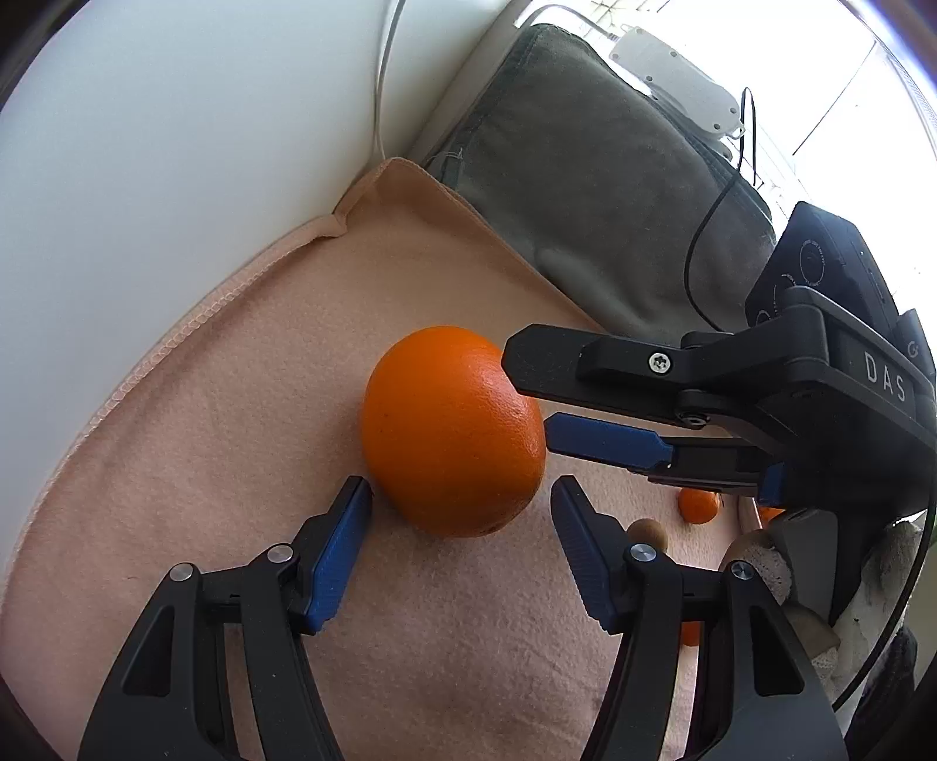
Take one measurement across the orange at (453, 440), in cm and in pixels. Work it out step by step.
True size ≈ 6.9 cm
Endpoints: (390, 348), (510, 521)
Size in the image = √((510 - 390)² + (521 - 348)²) = 211 px
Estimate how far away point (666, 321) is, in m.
0.280
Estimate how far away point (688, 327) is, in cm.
27.7
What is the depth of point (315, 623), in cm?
6.0
